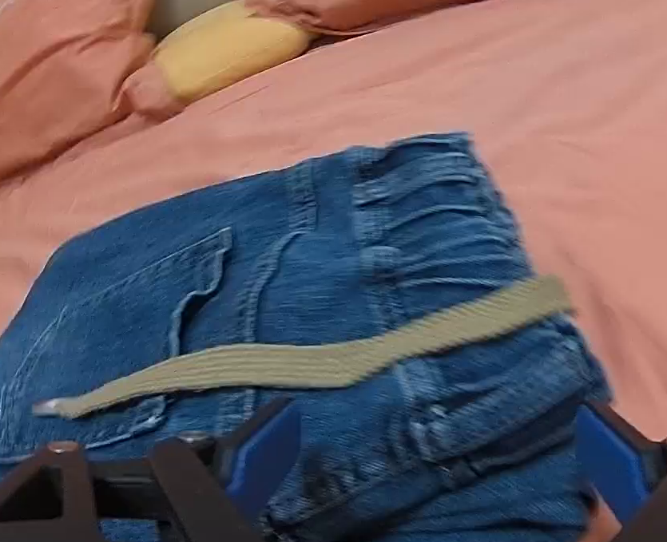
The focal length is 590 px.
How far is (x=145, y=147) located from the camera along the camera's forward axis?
2.095ft

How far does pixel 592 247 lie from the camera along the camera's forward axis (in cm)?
29.0

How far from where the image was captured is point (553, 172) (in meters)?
0.35

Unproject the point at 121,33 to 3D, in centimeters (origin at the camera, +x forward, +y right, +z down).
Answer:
(71.1, -29.3, -30.8)

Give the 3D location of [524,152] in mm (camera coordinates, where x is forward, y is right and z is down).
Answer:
(379, 127, -81)

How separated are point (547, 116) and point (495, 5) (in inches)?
11.78

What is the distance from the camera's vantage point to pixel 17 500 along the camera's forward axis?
78mm

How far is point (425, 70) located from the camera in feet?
1.76

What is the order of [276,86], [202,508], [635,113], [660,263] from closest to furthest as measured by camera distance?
1. [202,508]
2. [660,263]
3. [635,113]
4. [276,86]

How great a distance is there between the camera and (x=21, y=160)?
72.6 centimetres

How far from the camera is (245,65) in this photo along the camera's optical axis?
0.69 m

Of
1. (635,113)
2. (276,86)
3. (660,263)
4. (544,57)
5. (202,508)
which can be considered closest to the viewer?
(202,508)

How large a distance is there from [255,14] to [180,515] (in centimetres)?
73.9

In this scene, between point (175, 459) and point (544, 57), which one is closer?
point (175, 459)

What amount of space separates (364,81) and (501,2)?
0.23 metres

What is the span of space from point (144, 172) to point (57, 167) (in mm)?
228

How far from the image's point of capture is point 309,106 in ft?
1.81

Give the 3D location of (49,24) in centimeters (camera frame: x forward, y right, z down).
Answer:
(68.5, -39.8, -32.2)

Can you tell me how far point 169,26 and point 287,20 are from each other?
0.963 ft

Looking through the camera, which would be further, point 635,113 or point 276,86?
point 276,86

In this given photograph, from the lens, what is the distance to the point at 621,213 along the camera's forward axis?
300mm

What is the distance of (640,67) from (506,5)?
0.804 ft

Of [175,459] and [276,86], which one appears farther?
[276,86]
